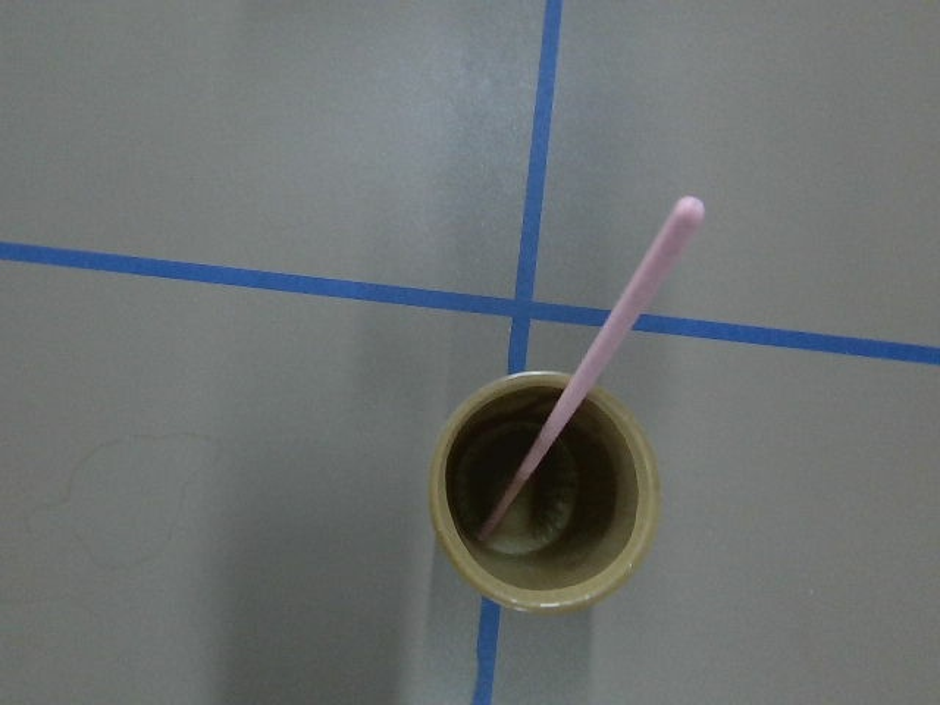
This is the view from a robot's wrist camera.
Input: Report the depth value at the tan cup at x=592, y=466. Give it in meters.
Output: Depth: 0.319 meters.
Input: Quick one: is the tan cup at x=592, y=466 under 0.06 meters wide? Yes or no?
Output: no
